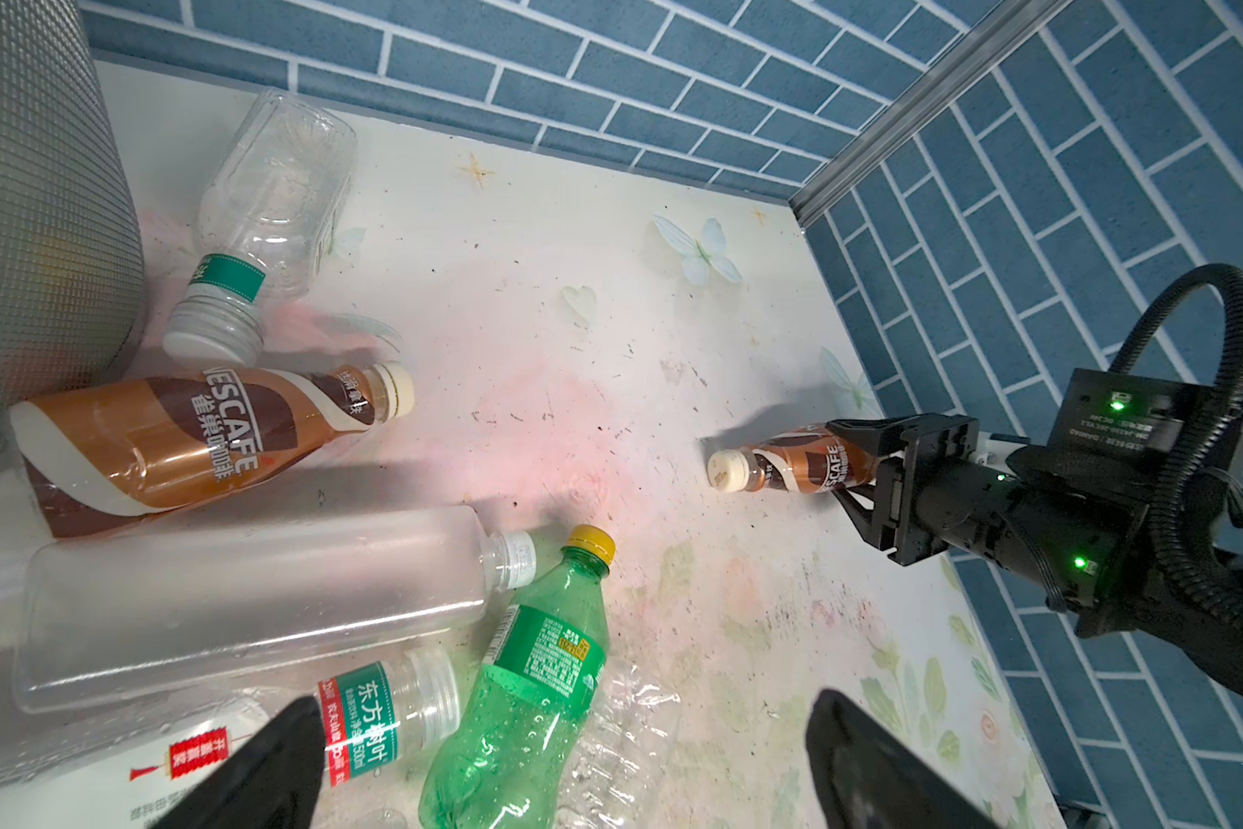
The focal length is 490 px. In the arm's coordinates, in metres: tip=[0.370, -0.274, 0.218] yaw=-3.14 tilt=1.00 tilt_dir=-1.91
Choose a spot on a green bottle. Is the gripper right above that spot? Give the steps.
Green bottle: at (496, 769)
Spot straight below the gripper: (392, 700)
Error right in the image: about 0.050 m
Error up in the image: about -0.027 m
Image right, in the arm's axes = (cos(yaw), sin(yaw)) = (cos(-3.14), sin(-3.14)) = (-1.000, -0.002)
Image up, in the arm's axes = (-sin(yaw), cos(yaw)) = (0.002, -1.000)
Move = error right * image right + error up * image up = 0.050 * (-1.000, -0.002) + (-0.027) * (0.002, -1.000) = (-0.050, 0.027) m
Target = tip + move = (0.370, -0.274) + (-0.050, 0.027) = (0.320, -0.247) m
Length of the move = sqrt((-0.050)^2 + 0.027^2) = 0.057 m
Lined up (within 0.02 m)? 0.057 >= 0.02, so no
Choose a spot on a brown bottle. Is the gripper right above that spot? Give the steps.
Brown bottle: at (805, 459)
Spot straight below the gripper: (392, 700)
Error right in the image: about 0.308 m
Error up in the image: about 0.161 m
Image right, in the arm's axes = (cos(yaw), sin(yaw)) = (cos(-3.14), sin(-3.14)) = (-1.000, -0.002)
Image up, in the arm's axes = (-sin(yaw), cos(yaw)) = (0.002, -1.000)
Move = error right * image right + error up * image up = 0.308 * (-1.000, -0.002) + 0.161 * (0.002, -1.000) = (-0.308, -0.162) m
Target = tip + move = (0.370, -0.274) + (-0.308, -0.162) = (0.062, -0.436) m
Length of the move = sqrt((-0.308)^2 + (-0.162)^2) = 0.348 m
Lined up (within 0.02 m)? 0.348 >= 0.02, so no
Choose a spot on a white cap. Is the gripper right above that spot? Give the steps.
White cap: at (388, 371)
Spot straight below the gripper: (392, 700)
Error right in the image: about -0.023 m
Error up in the image: about 0.161 m
Image right, in the arm's axes = (cos(yaw), sin(yaw)) = (cos(-3.14), sin(-3.14)) = (-1.000, -0.002)
Image up, in the arm's axes = (-sin(yaw), cos(yaw)) = (0.002, -1.000)
Move = error right * image right + error up * image up = -0.023 * (-1.000, -0.002) + 0.161 * (0.002, -1.000) = (0.023, -0.161) m
Target = tip + move = (0.370, -0.274) + (0.023, -0.161) = (0.393, -0.435) m
Length of the move = sqrt(0.023^2 + (-0.161)^2) = 0.163 m
Lined up (within 0.02 m)? 0.163 >= 0.02, so no
